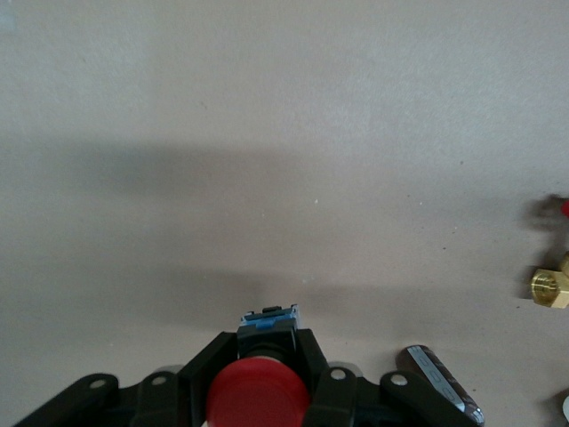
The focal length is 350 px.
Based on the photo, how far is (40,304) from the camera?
23.8 cm

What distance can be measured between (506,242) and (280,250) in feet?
0.492

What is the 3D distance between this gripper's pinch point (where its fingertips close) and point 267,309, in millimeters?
33

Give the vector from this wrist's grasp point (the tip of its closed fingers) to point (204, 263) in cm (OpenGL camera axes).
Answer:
(-4.5, 3.1, -6.6)

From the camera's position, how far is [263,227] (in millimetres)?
224

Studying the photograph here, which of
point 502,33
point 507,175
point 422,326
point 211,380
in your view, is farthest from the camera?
point 422,326

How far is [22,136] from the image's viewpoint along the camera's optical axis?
0.688ft

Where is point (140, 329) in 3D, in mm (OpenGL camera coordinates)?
(-104, -79, -243)

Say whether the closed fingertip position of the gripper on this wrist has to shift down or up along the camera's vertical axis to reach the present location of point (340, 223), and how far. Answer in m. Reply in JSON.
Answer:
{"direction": "up", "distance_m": 0.058}

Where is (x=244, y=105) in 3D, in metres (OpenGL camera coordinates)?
(-0.025, 0.067, -0.206)

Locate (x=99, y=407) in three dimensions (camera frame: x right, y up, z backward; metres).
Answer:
(-0.055, -0.056, -0.100)

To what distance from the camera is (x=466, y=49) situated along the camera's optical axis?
0.198 meters

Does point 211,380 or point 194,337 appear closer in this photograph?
point 211,380

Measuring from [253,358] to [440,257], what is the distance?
0.514ft

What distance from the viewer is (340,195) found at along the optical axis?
0.719 feet

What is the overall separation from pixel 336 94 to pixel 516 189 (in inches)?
5.13

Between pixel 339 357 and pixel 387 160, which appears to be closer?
pixel 387 160

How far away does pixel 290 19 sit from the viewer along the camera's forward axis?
0.637 feet

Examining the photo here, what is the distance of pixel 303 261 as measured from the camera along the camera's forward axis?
0.230 m

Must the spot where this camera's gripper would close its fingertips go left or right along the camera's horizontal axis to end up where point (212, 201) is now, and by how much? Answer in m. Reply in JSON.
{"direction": "left", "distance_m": 0.037}

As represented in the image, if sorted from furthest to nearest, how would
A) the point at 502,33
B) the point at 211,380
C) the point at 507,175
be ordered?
1. the point at 507,175
2. the point at 502,33
3. the point at 211,380

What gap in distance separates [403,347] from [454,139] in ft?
0.482

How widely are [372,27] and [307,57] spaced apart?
0.041 m

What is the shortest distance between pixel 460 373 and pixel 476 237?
105mm

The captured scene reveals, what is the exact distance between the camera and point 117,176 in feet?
0.708

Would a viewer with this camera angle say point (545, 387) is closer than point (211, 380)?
No

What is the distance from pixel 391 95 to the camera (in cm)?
20.4
